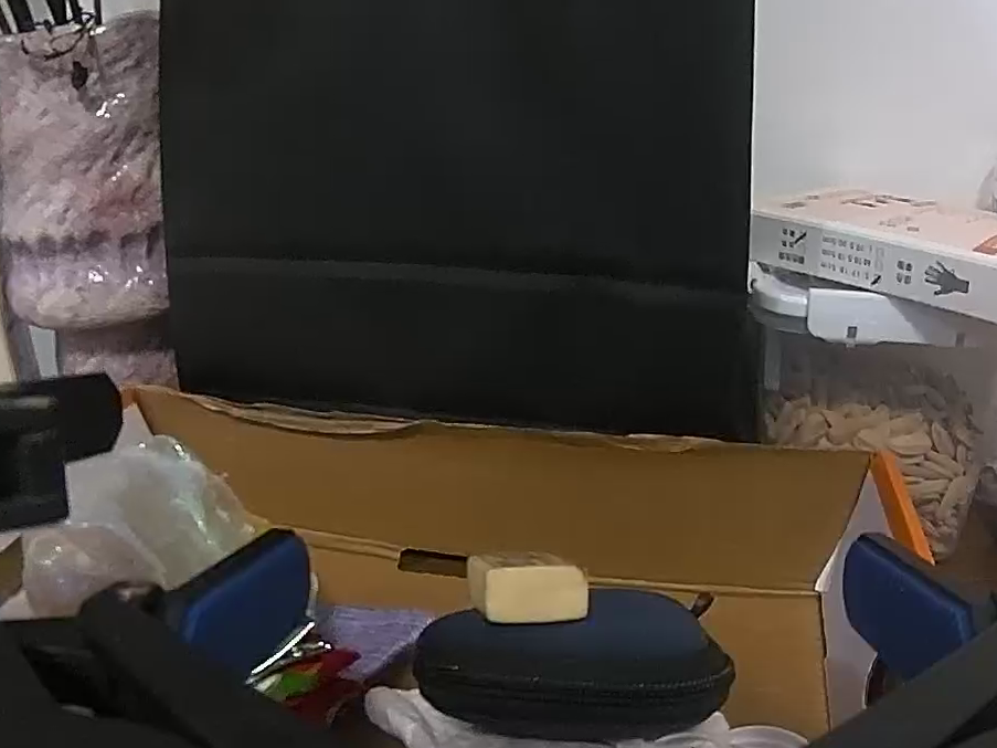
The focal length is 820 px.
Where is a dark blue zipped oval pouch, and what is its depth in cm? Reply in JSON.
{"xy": [573, 675], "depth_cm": 16.2}
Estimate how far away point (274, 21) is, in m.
0.295
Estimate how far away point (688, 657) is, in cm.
16.4
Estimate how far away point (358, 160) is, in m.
0.308
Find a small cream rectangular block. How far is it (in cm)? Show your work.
Location: (529, 589)
Edges: (468, 588), (589, 588)
Span in the image = 589 - 468 = 121 px
Real span ≈ 2.6 cm
Distance from the camera = focal length * real span / span in the image = 820 * 2.6 / 121 = 17.6 cm
